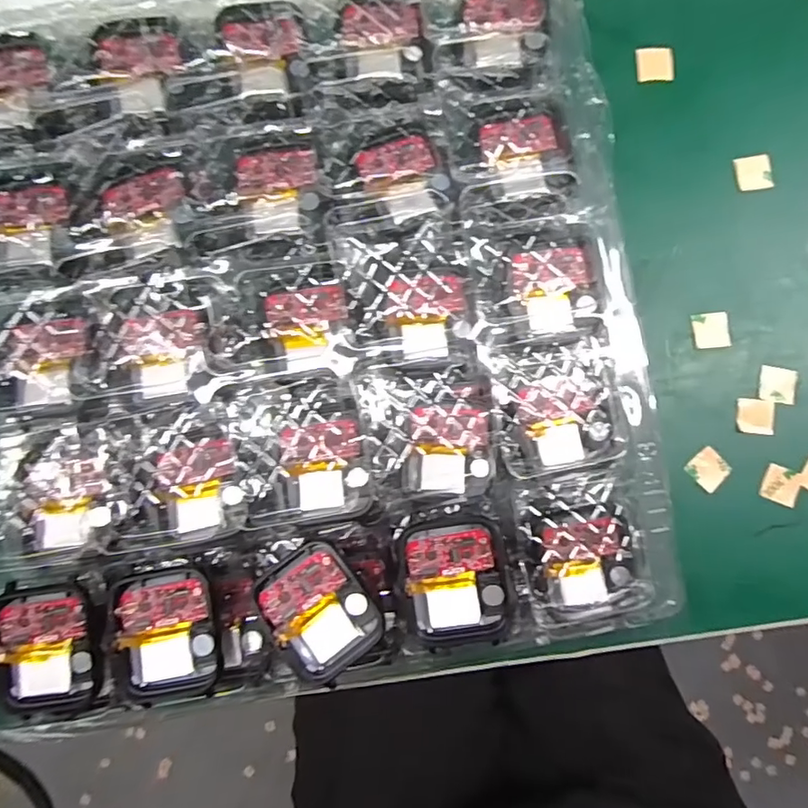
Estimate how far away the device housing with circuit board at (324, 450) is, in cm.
20.1
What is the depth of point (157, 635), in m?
0.186
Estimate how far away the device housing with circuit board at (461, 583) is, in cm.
19.6
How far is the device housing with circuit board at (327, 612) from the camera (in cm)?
19.1
